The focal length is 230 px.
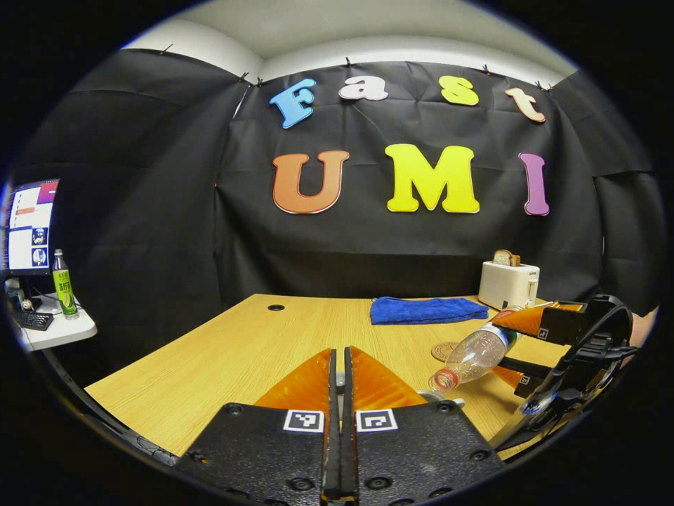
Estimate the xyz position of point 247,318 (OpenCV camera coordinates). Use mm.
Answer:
(-230, 190, 515)

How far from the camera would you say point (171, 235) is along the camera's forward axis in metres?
0.63

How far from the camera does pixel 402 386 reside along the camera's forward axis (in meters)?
0.09

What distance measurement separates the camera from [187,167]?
66.2 cm

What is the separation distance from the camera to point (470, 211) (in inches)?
26.20

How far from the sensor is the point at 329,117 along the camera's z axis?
0.79m

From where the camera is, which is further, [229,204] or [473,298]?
[229,204]

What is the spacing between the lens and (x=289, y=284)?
79.7 cm

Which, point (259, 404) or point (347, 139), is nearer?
point (259, 404)

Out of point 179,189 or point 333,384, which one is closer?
point 333,384

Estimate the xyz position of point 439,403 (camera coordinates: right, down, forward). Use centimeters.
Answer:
(4.1, 6.9, 6.3)

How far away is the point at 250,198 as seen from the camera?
0.81 meters

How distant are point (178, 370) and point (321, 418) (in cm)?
34.0

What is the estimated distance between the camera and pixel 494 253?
2.129 ft

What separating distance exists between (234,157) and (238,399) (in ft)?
3.27

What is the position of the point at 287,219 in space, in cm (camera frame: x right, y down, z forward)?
(-18.1, -13.8, 79.1)

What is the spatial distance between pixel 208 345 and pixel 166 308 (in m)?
0.42

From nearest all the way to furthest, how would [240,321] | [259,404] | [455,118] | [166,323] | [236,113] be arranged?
[259,404] < [240,321] < [166,323] < [455,118] < [236,113]

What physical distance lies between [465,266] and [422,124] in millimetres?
647

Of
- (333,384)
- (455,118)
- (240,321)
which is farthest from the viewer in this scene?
(455,118)

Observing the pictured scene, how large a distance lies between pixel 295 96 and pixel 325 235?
83.0cm

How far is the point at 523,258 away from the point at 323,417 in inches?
35.75

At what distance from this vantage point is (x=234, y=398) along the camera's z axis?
21.4 centimetres
